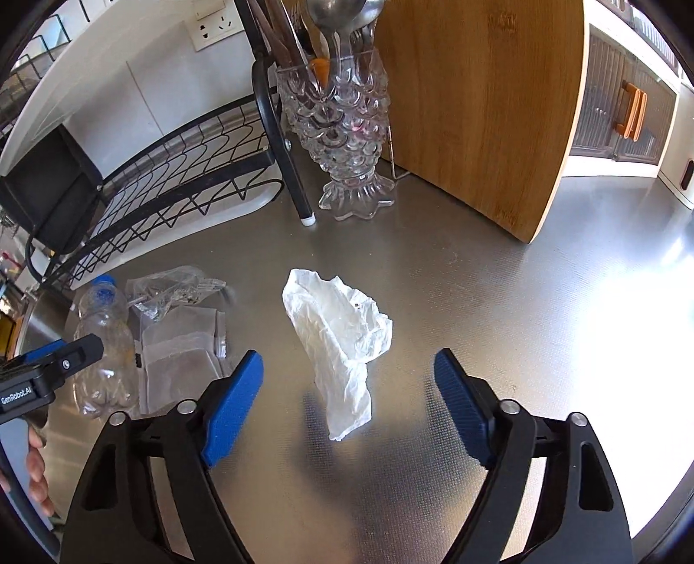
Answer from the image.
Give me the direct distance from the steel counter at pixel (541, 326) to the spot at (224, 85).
471 mm
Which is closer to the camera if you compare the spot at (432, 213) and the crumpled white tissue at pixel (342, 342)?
The crumpled white tissue at pixel (342, 342)
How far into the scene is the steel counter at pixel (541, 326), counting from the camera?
136 mm
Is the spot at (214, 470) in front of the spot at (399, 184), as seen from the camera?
Yes
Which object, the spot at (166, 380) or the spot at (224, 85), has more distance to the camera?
The spot at (224, 85)
